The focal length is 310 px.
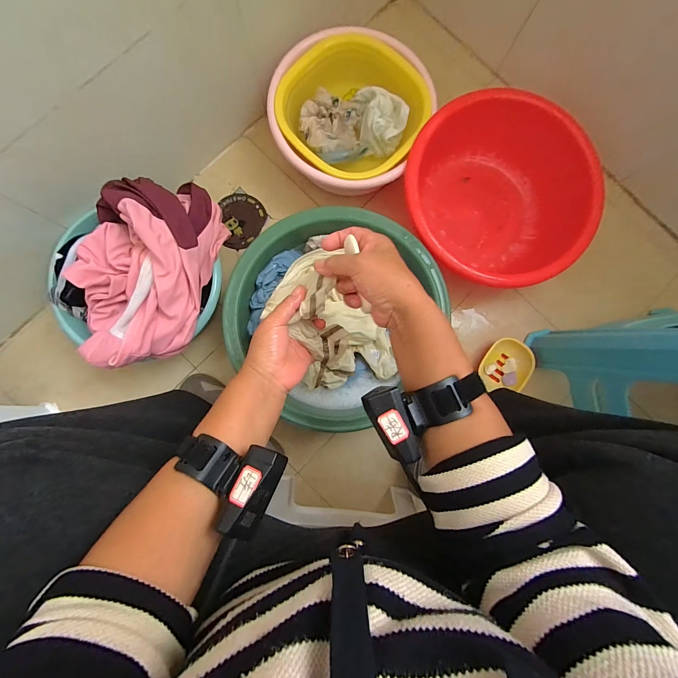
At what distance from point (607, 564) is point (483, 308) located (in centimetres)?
54.9

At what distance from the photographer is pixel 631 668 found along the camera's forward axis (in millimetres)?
148

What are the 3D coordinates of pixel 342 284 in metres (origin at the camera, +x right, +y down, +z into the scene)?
(0.004, -0.060, 0.342)

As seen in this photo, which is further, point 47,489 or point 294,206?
point 294,206

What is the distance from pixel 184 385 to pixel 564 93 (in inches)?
40.11

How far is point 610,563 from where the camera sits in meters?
0.202

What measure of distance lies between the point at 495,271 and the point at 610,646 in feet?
2.096

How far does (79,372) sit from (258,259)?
460 millimetres

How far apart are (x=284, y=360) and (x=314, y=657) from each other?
24.0 cm

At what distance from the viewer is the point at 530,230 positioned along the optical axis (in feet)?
2.235

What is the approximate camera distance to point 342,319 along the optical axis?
517 mm

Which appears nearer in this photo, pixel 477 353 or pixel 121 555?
pixel 121 555

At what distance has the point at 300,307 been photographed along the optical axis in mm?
356

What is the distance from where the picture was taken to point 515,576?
0.208 metres

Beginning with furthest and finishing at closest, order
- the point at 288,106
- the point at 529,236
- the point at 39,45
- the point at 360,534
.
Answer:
the point at 529,236 > the point at 288,106 > the point at 39,45 > the point at 360,534

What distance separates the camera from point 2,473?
0.226m

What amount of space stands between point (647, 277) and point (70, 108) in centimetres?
114.2

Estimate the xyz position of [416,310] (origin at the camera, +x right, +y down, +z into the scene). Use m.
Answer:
(0.070, -0.025, 0.278)

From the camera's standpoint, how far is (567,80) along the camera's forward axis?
65.8 cm

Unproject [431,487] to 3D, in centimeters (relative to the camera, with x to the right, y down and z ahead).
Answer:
(8.1, 12.9, 26.8)

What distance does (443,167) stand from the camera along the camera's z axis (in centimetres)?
69.2

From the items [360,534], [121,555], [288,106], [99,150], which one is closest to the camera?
[121,555]

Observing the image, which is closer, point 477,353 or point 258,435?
point 258,435
